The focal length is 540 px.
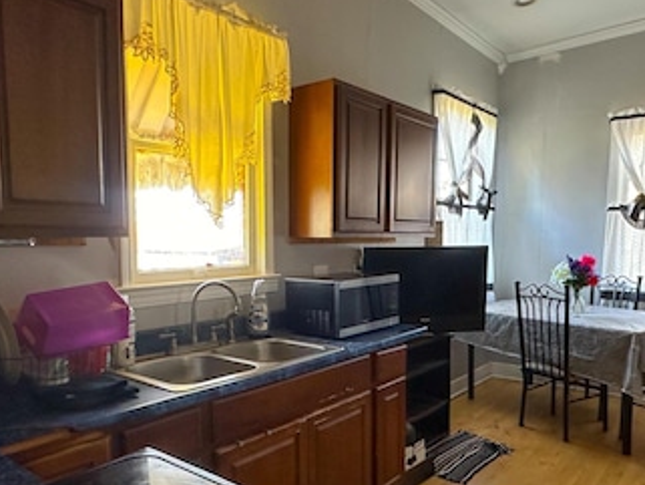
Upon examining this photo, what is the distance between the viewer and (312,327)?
2605mm

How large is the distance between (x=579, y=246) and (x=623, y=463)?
2.02 metres

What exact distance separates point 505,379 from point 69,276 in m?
4.01

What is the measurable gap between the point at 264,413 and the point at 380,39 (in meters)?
2.63

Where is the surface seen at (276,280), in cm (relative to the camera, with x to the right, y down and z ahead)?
(-24, 22, 283)

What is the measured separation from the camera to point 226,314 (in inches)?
101

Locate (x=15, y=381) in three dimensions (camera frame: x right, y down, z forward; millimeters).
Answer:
(-977, 448, 1691)

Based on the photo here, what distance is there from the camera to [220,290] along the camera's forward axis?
101 inches

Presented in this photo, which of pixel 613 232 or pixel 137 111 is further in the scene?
pixel 613 232

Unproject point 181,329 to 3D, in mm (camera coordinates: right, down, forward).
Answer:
(-621, 393, 2360)

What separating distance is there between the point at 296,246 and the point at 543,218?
2780 mm

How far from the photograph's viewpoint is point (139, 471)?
42.3 inches

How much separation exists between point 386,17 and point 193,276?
2234 millimetres

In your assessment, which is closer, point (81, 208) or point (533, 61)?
point (81, 208)

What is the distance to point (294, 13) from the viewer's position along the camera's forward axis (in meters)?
2.97

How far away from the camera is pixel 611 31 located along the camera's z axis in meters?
4.46

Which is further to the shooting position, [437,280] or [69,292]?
[437,280]

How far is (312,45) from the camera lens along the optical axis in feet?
10.1

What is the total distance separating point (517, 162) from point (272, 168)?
2.97 meters

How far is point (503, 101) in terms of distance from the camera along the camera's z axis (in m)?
5.07

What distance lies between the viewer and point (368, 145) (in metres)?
2.98

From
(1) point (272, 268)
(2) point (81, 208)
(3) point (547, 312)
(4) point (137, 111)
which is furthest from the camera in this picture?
(3) point (547, 312)

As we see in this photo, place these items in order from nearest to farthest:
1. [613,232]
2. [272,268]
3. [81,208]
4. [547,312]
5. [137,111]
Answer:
[81,208], [137,111], [272,268], [547,312], [613,232]
